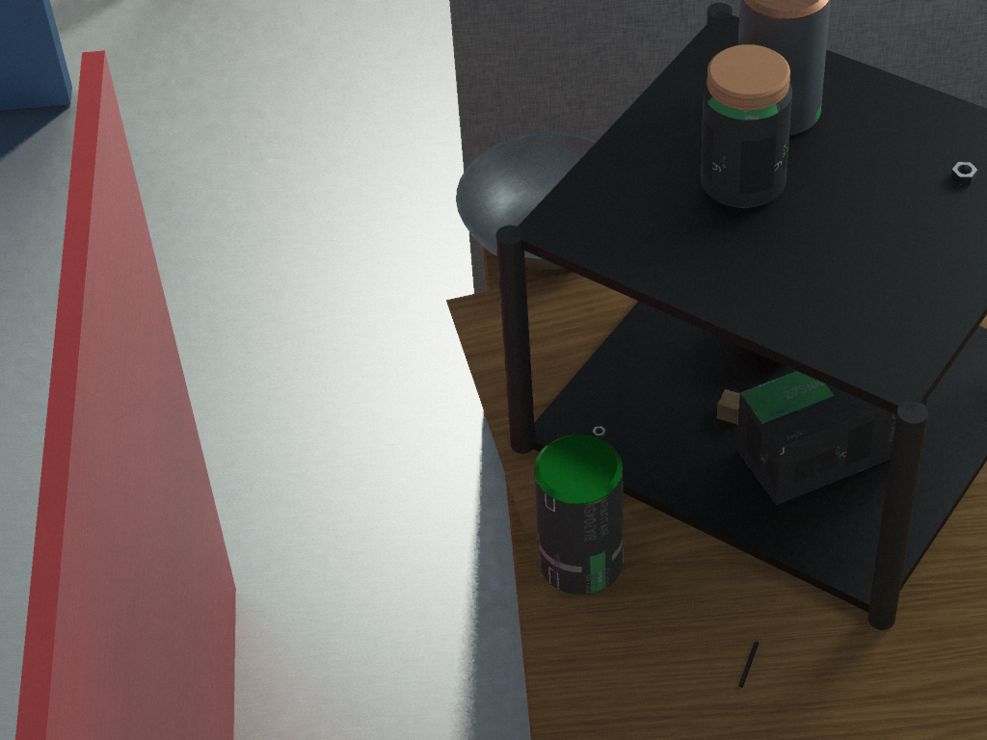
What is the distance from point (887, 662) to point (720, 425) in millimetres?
254

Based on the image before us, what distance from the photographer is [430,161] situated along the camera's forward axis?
2.865 meters

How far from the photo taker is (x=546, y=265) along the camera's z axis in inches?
70.73

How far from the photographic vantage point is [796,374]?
163.8 centimetres

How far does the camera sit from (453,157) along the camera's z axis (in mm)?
2868

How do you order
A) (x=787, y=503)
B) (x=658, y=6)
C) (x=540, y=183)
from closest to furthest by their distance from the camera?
(x=787, y=503), (x=540, y=183), (x=658, y=6)

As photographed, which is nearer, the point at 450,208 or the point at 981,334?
the point at 981,334

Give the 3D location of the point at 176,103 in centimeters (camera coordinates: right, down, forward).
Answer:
(-45.6, -38.3, 297.6)

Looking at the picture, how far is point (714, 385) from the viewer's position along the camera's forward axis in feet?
5.676

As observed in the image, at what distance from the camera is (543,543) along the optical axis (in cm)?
158.0

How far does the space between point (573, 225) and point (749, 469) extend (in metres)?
0.273

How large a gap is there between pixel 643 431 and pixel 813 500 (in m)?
0.153

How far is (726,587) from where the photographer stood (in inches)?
63.15

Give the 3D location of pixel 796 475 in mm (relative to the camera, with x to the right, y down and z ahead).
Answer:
(238, 83, 1624)

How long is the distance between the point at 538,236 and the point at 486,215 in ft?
1.142

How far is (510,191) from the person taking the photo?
74.60 inches

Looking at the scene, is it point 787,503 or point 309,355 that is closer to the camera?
point 787,503
